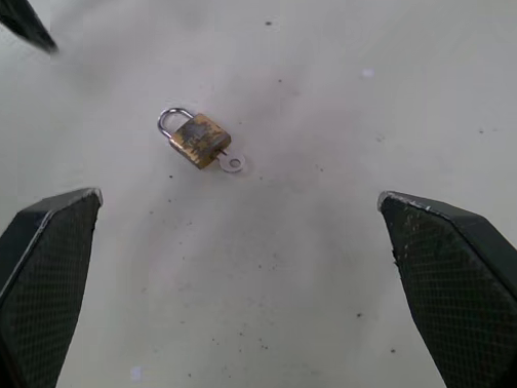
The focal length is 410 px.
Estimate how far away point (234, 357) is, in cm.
14.7
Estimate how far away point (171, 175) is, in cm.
20.4
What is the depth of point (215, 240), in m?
0.18
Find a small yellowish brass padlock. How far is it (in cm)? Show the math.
Position in the image: (199, 139)
Opposite edges: (177, 151), (206, 117)
Size in pixels = √((206 - 177)² + (151 - 117)²) = 45 px
Real size ≈ 2.4 cm
Depth = focal length · real size / size in pixels = 410 · 2.4 / 45 = 21.9 cm
